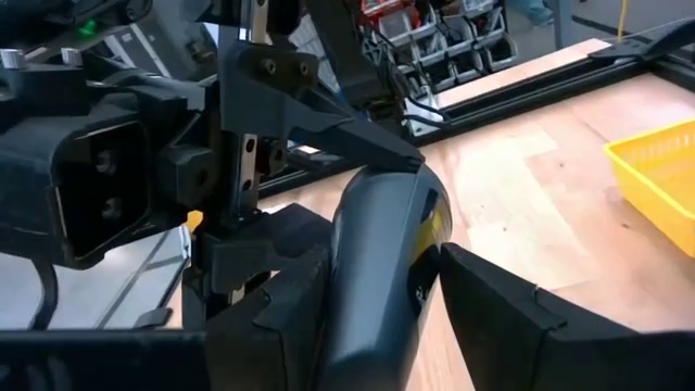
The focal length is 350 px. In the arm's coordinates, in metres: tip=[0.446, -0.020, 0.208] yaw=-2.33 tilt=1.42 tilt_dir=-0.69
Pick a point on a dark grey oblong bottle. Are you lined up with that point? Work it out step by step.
Dark grey oblong bottle: pixel (392, 221)
Going straight down, the gripper lands: below the picture
Gap right in the picture: about 0.007 m
Gap up in the picture: about 0.004 m
Picture right, in the arm's axes = (cos(yaw), sin(yaw)) = (cos(-2.33), sin(-2.33)) = (-0.688, -0.725)
Picture up, in the arm's axes = (-sin(yaw), cos(yaw)) = (0.725, -0.688)
Move = gap right * picture right + gap up * picture up = 0.007 * (-0.688, -0.725) + 0.004 * (0.725, -0.688) = (-0.002, -0.008) m
New position = tip + move = (0.446, -0.020) + (-0.002, -0.008) = (0.444, -0.028) m
Length of the move = sqrt((-0.002)^2 + (-0.008)^2) = 0.008 m
Lined up (within 0.02 m)? 0.008 < 0.02, so yes
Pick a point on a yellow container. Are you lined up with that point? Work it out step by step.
Yellow container: pixel (653, 156)
Going straight down, the gripper lands: below the picture
Gap right in the picture: about 0.227 m
Gap up in the picture: about 0.210 m
Picture right, in the arm's axes = (cos(yaw), sin(yaw)) = (cos(-2.33), sin(-2.33)) = (-0.688, -0.725)
Picture up, in the arm's axes = (-sin(yaw), cos(yaw)) = (0.725, -0.688)
Move = gap right * picture right + gap up * picture up = 0.227 * (-0.688, -0.725) + 0.210 * (0.725, -0.688) = (-0.004, -0.309) m
New position = tip + move = (0.446, -0.020) + (-0.004, -0.309) = (0.442, -0.329) m
Length of the move = sqrt((-0.004)^2 + (-0.309)^2) = 0.309 m
Lined up (within 0.02 m)? 0.309 >= 0.02, so no
